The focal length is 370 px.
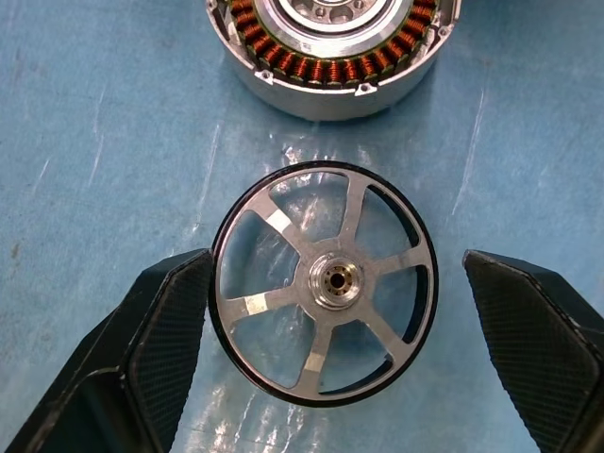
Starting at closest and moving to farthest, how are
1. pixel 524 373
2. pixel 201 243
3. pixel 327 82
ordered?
pixel 524 373, pixel 327 82, pixel 201 243

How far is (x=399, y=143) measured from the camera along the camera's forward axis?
152 mm

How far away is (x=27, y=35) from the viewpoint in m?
0.164

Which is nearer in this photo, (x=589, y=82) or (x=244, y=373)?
(x=244, y=373)

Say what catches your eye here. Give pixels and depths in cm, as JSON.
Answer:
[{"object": "rotor", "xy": [325, 283], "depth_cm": 10.4}]

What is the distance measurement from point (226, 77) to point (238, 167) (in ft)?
0.130

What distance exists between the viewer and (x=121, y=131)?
15.8 centimetres

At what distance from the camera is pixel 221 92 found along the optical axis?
158 mm

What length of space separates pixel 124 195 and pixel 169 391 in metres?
0.106

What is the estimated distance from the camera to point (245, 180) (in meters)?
0.153

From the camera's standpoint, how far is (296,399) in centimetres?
11.9

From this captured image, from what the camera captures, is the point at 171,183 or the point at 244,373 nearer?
the point at 244,373

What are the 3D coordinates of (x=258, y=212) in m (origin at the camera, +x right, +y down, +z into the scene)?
(-0.012, -0.003, 0.109)

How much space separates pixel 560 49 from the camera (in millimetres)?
157

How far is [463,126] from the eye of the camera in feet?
0.503

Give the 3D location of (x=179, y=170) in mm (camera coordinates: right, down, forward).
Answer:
(-49, -22, 155)

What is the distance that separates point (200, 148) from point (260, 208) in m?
0.061

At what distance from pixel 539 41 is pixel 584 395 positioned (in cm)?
15.3
